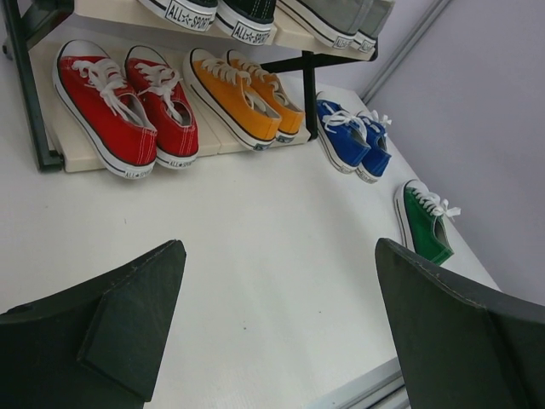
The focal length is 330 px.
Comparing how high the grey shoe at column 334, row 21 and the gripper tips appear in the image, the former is higher.
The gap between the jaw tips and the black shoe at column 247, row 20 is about 25.4 centimeters.
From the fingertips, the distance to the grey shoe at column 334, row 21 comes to 40.1 centimeters.
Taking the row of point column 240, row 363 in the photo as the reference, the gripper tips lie above it.
